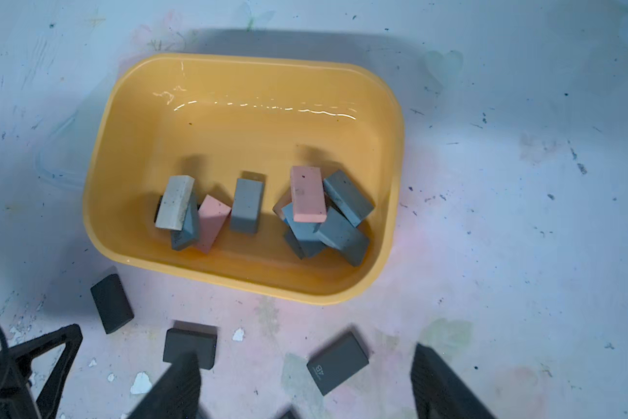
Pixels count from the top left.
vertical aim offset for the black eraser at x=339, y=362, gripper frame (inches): down by 6
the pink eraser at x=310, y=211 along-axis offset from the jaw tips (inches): 6
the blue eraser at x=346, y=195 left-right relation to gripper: right
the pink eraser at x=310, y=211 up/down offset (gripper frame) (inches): down by 2
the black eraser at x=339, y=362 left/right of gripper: right
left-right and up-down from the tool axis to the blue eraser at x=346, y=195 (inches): right by 2 and down by 2
